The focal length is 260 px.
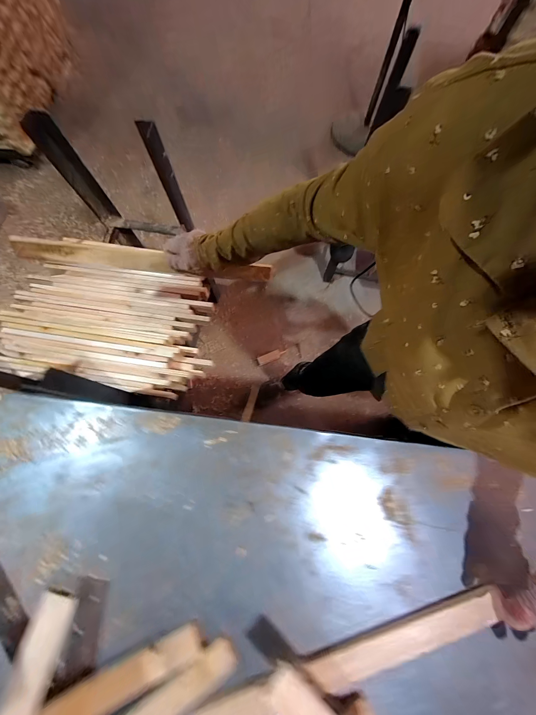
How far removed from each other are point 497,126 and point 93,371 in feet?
2.654

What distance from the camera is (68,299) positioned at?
77.9 cm

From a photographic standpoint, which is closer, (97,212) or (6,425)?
(6,425)

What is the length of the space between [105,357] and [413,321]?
726 millimetres

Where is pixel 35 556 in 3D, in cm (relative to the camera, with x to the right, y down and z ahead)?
(-38.6, 33.1, 42.5)

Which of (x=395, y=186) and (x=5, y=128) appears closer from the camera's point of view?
(x=395, y=186)

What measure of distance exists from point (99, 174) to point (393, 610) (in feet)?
8.066

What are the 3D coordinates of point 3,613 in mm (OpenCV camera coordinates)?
(-406, 393, 392)

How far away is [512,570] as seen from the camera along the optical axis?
1.377 feet

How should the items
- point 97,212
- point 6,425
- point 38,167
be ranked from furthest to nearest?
point 38,167 > point 97,212 > point 6,425

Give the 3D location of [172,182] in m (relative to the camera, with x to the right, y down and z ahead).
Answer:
(-0.279, -0.507, 0.742)

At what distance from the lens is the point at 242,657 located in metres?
0.383

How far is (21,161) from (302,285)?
191.5cm

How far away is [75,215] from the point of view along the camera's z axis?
1.515 metres

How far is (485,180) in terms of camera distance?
14.8 centimetres

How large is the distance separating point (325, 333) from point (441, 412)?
105.3cm

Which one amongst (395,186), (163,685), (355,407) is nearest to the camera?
(395,186)

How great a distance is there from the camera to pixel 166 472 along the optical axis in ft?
1.538

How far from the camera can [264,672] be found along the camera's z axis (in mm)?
378

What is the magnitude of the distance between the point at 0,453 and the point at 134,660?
1.326 feet

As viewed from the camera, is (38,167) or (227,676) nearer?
(227,676)

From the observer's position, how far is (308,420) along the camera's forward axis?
1.180m

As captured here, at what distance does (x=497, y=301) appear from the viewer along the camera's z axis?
6.48 inches
